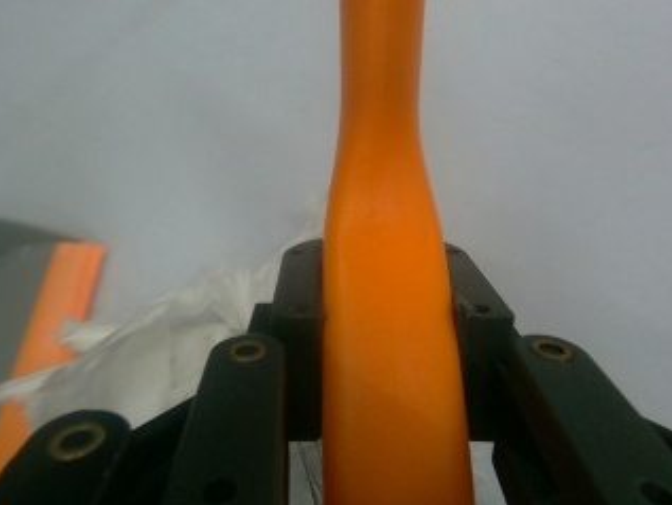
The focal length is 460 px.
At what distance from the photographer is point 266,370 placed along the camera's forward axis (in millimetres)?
67

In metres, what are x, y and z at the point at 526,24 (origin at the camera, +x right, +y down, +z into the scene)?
(0.083, -0.100, 0.201)

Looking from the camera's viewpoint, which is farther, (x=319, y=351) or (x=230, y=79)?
(x=230, y=79)

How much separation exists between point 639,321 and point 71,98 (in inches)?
10.11

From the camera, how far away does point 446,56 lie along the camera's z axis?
0.199 meters

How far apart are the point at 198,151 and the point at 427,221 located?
0.137 metres

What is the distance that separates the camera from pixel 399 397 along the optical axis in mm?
71

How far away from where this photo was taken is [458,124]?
183 millimetres

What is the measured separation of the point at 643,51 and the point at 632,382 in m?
0.135

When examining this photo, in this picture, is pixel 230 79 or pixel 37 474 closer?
pixel 37 474

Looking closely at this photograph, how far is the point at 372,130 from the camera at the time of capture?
94 millimetres

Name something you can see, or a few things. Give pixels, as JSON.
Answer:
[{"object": "scraps", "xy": [157, 349]}]

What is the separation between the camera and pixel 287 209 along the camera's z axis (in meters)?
0.177

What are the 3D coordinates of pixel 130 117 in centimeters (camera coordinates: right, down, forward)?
(-9.5, -6.2, 21.2)

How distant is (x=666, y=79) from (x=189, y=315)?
200mm

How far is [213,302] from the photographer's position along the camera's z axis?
0.164 m

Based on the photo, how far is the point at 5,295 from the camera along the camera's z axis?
0.177 metres

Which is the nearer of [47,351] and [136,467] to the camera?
[136,467]
